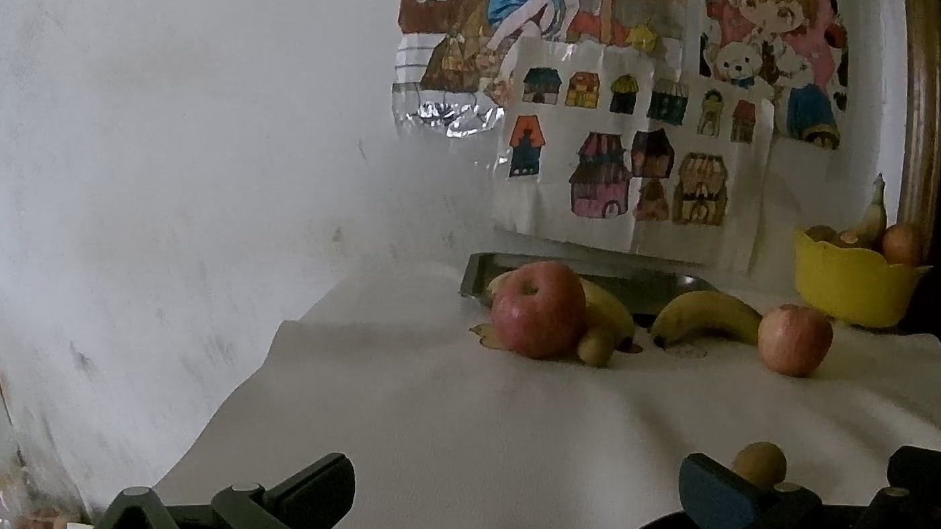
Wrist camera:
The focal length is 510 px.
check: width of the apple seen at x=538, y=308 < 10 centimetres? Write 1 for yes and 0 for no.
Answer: 1
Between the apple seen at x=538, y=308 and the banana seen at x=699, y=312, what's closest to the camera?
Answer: the apple
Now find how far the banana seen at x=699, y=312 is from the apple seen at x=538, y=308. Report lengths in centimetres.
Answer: ~17.6 centimetres
